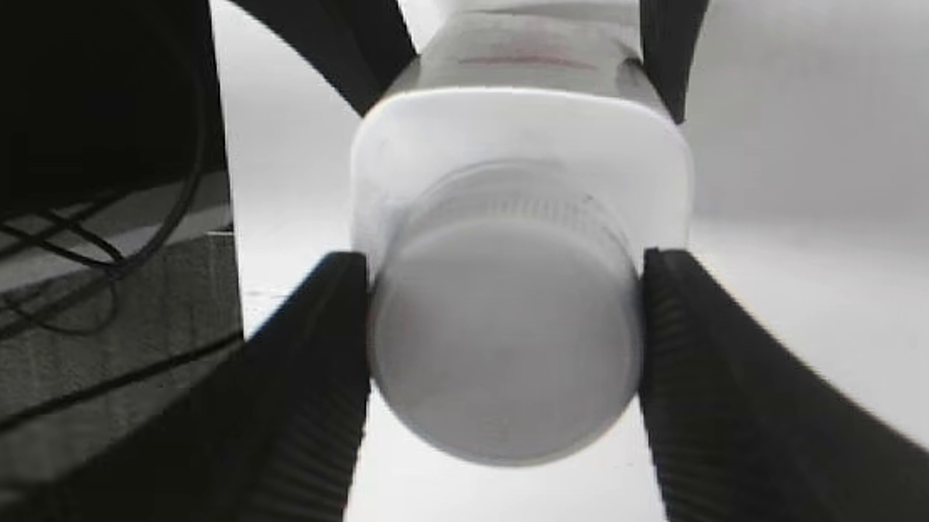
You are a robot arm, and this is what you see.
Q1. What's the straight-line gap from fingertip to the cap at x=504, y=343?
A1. 0.4 inches

